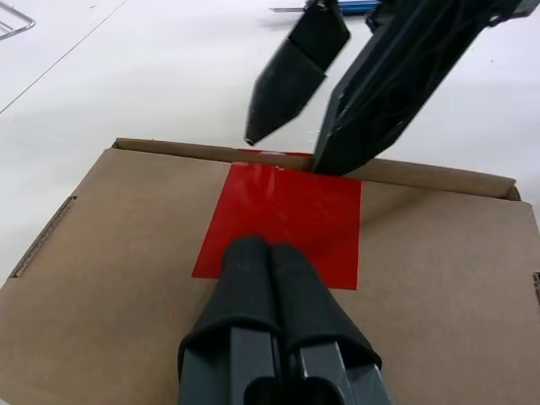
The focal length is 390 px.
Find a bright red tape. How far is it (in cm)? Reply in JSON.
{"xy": [308, 211], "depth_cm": 12.1}
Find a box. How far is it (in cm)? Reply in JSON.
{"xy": [74, 342], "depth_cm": 9.8}
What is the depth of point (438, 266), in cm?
10.6
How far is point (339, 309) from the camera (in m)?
0.071
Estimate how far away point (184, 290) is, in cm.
10.6
